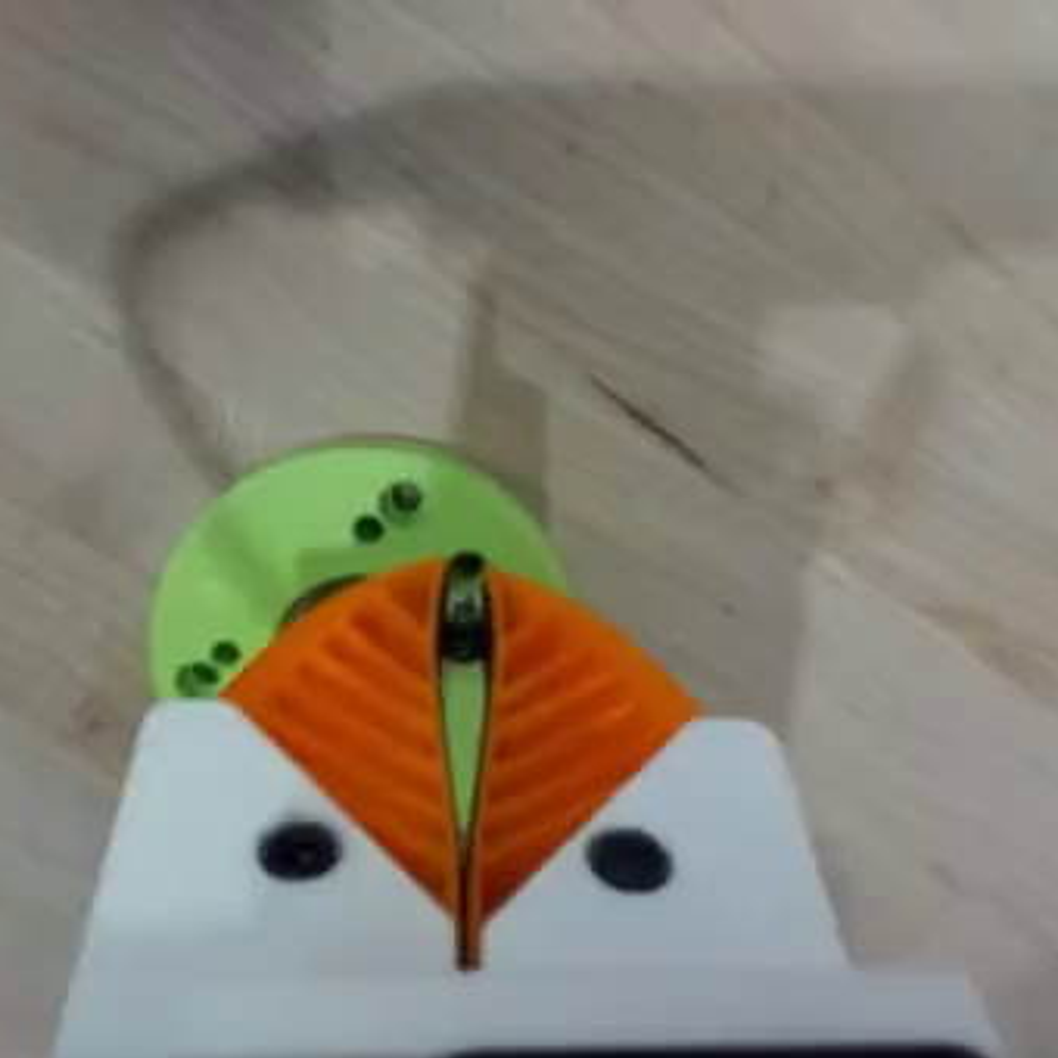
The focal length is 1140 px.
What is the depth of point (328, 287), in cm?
23.4
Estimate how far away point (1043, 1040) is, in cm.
28.1
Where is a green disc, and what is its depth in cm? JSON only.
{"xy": [359, 508], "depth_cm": 23.1}
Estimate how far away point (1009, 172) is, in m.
0.226
